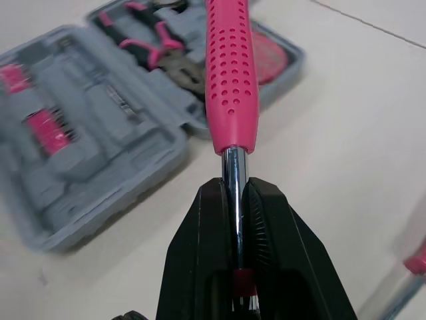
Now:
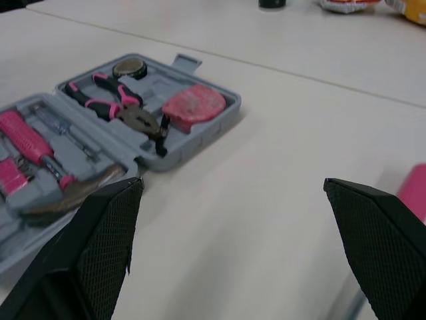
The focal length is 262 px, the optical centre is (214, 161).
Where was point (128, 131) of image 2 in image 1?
[172, 86]
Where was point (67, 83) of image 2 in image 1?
[98, 13]
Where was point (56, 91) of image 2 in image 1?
[86, 24]
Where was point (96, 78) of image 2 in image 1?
[131, 8]
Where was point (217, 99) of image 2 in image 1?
[277, 53]
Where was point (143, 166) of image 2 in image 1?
[188, 132]
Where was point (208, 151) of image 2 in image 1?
[262, 119]
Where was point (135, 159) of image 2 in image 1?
[182, 126]
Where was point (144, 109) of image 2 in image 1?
[189, 56]
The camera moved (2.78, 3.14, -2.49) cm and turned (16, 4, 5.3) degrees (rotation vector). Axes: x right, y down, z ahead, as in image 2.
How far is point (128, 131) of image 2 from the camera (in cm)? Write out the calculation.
In image 1: (172, 86)
Lens distortion: small
Without the rotation = (172, 86) rotated by (-16, -4, -5.3) degrees = (152, 165)
Disparity in y = 165 − 131 = 34 px
Pixels from centre = 165 − 161 = 4 px
Depth = (focal length × move down − pixels from centre × move ahead) / disparity = (262 × 3.14 − 4 × (-2.49)) / 34 = (822.68 − (-9.96)) / 34 = 832.64 / 34 = 24.5 cm
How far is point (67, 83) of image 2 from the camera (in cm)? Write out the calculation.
In image 1: (98, 13)
Lens distortion: small
Without the rotation = (98, 13) rotated by (-16, -4, -5.3) degrees = (79, 106)
Disparity in y = 106 − 83 = 23 px
Pixels from centre = 106 − 161 = -55 px
Depth = (focal length × move down − pixels from centre × move ahead) / disparity = (262 × 3.14 − (-55) × (-2.49)) / 23 = (822.68 − 136.95) / 23 = 685.73 / 23 = 29.8 cm
